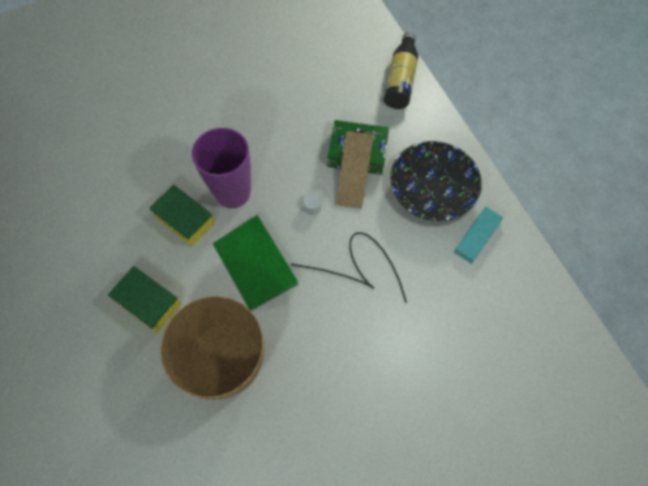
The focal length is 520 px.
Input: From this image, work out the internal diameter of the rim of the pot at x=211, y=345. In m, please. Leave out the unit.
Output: 0.151
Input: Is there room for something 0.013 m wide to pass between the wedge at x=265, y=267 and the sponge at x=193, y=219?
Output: yes
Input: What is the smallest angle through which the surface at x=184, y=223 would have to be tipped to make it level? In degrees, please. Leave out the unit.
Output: 0
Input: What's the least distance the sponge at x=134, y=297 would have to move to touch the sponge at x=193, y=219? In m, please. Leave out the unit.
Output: 0.093
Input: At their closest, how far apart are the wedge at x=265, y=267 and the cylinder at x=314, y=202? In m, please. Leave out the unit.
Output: 0.085
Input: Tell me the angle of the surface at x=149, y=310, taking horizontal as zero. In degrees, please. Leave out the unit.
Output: 0
